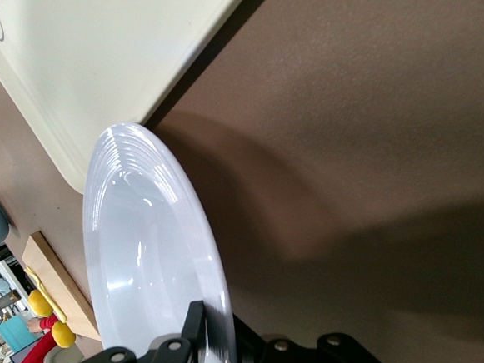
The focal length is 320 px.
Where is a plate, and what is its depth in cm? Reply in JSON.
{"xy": [153, 261], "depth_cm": 24.6}
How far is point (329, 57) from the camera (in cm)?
11.2
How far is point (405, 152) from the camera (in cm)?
11.0
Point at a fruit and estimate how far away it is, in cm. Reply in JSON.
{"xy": [40, 305], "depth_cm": 86.9}
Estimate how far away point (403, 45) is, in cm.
9.6
